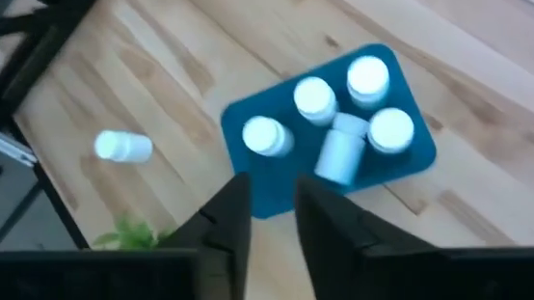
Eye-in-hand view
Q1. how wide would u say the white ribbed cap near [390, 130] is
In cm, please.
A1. My estimate is 3.6 cm.

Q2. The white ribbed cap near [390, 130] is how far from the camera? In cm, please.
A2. The depth is 27.4 cm.

